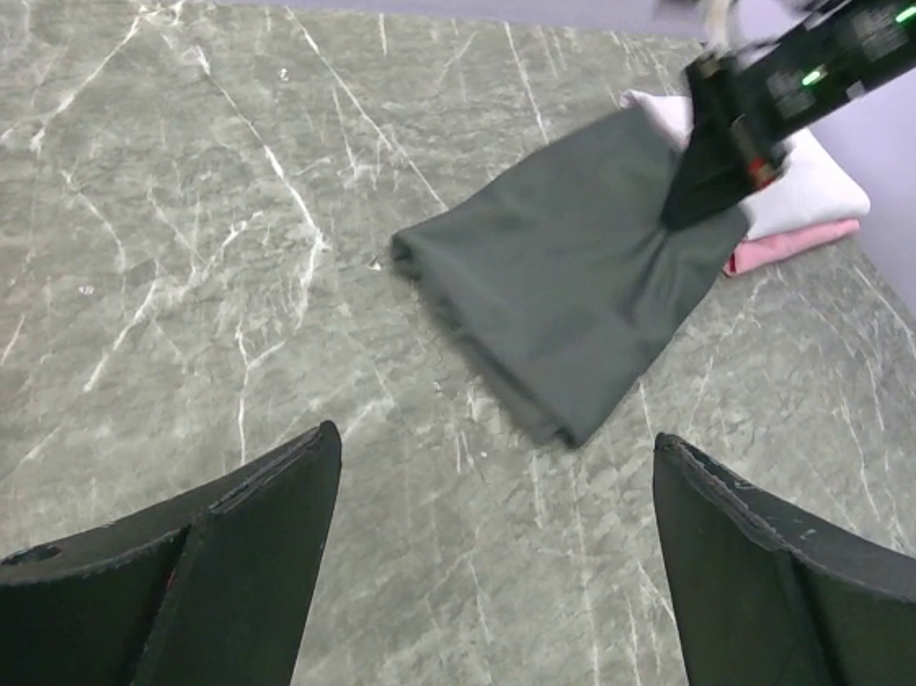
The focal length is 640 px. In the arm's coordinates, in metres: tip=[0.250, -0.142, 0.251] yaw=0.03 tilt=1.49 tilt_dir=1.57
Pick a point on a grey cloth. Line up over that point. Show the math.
Grey cloth: at (557, 278)
Where the gripper would land: (328, 641)
Gap right in the image ≈ 0.122 m
Gap up in the image ≈ 0.277 m
Image right, in the arm's axes = (cos(yaw), sin(yaw)) = (cos(0.03), sin(0.03)) = (1.000, 0.030)
Image up, in the arm's axes = (-sin(yaw), cos(yaw)) = (-0.030, 1.000)
Move = gap right × image right + gap up × image up = 0.122 × (1.000, 0.030) + 0.277 × (-0.030, 1.000) = (0.114, 0.281) m
New position = tip + move = (0.250, -0.142) + (0.114, 0.281) = (0.364, 0.139) m
Distance to move = √(0.114² + 0.281²) = 0.303 m
Already lined up (within 0.02 m)? 0.303 ≥ 0.02, so no
